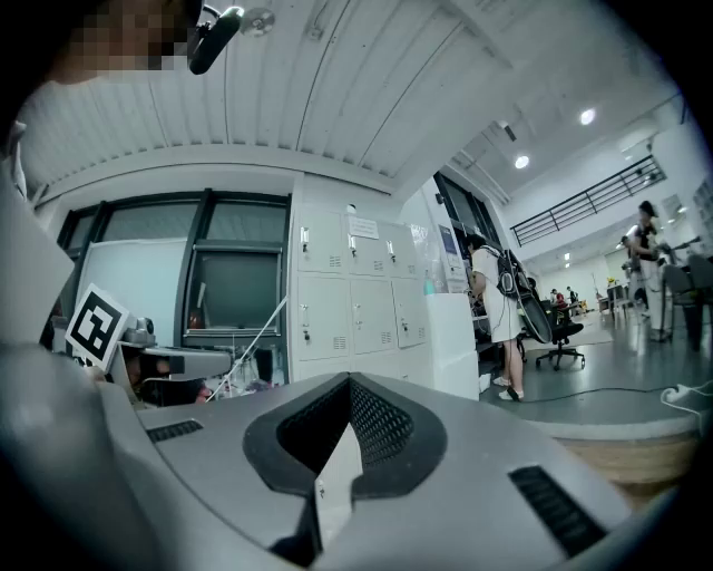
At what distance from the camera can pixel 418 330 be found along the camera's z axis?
1.054m

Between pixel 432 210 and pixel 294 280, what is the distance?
246.6cm

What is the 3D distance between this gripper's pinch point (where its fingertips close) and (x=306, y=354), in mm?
719

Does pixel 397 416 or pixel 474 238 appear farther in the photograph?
pixel 474 238

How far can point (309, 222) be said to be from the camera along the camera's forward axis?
0.920 m

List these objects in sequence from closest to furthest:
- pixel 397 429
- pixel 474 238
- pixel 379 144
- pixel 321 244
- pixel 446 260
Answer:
pixel 397 429 → pixel 321 244 → pixel 379 144 → pixel 474 238 → pixel 446 260

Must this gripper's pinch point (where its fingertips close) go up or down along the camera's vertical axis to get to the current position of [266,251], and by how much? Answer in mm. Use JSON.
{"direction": "up", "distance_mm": 382}

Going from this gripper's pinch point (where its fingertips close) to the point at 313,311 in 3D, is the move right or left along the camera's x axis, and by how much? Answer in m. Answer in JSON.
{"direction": "left", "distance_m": 0.197}

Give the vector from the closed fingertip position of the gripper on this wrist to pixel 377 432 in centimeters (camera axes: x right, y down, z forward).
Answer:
(1.9, 2.4, -3.3)

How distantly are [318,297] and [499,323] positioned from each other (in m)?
1.548

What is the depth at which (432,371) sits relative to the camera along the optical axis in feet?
3.374

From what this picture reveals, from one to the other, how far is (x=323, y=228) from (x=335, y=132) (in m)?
1.196

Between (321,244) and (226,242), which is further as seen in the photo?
(226,242)

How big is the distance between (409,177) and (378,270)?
1.403 m

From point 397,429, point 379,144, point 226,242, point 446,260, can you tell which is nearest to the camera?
point 397,429

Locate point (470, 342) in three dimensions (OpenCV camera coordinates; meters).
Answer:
(0.958, 0.460, 1.201)

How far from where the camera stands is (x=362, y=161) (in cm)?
167.1

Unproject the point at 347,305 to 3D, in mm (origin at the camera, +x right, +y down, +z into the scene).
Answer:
(-44, 94, 891)

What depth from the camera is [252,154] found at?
1.228 metres

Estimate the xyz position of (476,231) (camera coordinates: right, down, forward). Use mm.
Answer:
(3043, -1409, 3588)

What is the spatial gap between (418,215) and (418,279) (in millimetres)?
1388

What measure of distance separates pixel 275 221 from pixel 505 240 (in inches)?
257.07

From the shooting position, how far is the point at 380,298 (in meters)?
0.991

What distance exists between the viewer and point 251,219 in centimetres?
150.8

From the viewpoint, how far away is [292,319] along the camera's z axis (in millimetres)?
754

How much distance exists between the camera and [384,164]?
1.733 metres

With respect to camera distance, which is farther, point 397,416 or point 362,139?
point 362,139
